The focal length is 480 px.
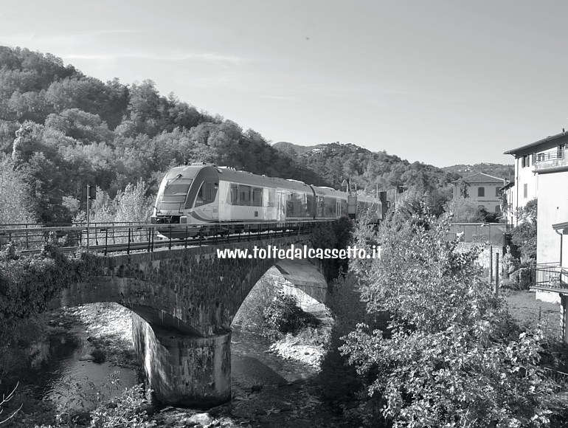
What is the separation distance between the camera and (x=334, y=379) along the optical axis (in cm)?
1881

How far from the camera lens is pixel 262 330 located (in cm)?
2970

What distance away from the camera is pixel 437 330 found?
12.5 meters

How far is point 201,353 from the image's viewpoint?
1759 centimetres

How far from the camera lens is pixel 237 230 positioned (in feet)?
72.3

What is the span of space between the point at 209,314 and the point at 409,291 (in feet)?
26.9

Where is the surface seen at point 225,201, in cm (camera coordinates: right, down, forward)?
(-256, -53, 2094)

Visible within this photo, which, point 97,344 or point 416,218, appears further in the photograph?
point 97,344

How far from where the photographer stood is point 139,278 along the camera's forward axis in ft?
47.3

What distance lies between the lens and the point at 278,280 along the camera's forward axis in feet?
123

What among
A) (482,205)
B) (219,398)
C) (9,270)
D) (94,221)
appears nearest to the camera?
(9,270)

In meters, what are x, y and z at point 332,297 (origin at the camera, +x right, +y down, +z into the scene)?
(2.85, 4.89, 28.22)

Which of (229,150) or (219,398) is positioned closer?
(219,398)

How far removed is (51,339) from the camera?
27.2 metres

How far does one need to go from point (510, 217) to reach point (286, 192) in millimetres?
27793

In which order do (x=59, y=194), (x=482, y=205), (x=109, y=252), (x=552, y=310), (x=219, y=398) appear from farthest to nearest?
1. (x=482, y=205)
2. (x=59, y=194)
3. (x=552, y=310)
4. (x=219, y=398)
5. (x=109, y=252)

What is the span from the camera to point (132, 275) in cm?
1405

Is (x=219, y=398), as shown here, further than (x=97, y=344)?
No

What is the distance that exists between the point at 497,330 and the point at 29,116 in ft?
241

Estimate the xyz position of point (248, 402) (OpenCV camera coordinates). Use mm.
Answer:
(-1398, 7367, 18719)

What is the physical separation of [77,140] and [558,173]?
57.1m

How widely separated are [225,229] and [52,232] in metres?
8.66

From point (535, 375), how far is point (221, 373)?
1116 centimetres
